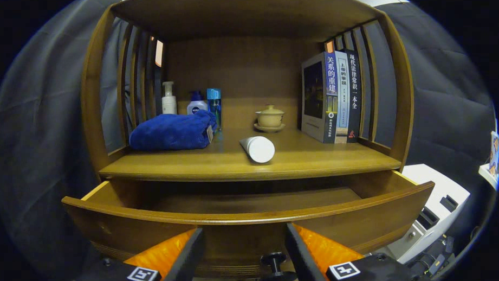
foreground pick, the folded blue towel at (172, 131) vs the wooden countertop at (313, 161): the wooden countertop
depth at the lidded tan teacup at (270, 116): 46.4 cm
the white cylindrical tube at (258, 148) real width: 4.1 cm
